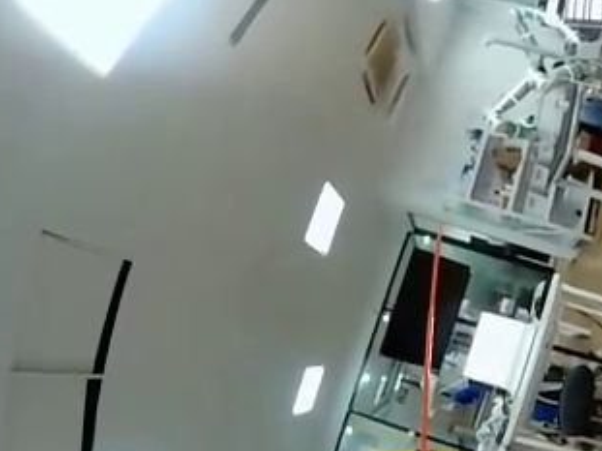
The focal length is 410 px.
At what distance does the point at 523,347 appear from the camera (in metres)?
1.654

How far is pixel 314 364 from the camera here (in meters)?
4.503

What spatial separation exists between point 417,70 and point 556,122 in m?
2.338

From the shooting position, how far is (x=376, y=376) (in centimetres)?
560.3

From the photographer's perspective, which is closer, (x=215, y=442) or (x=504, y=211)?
(x=215, y=442)

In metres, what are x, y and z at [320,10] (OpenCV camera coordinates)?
(0.037, -1.578, 2.730)

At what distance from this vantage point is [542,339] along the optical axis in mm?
1465

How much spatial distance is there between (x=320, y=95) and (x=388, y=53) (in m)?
1.294

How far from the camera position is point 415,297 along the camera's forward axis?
208.6cm

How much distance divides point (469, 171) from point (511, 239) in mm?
998

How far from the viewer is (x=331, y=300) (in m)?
4.474

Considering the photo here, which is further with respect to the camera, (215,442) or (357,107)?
(357,107)

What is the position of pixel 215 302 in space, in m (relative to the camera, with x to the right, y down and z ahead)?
(-0.588, 0.495, 2.686)

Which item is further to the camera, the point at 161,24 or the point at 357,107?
the point at 357,107

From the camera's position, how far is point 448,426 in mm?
4856

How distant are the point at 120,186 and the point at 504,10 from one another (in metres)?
5.411

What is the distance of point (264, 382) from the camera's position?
3533 millimetres

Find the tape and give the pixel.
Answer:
[426, 388]
